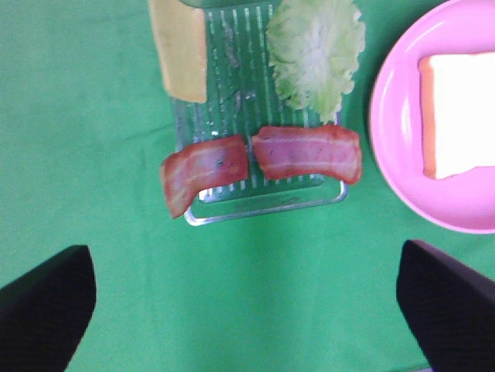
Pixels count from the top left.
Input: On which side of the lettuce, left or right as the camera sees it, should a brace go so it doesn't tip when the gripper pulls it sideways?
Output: Left
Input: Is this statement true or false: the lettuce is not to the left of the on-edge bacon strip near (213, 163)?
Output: True
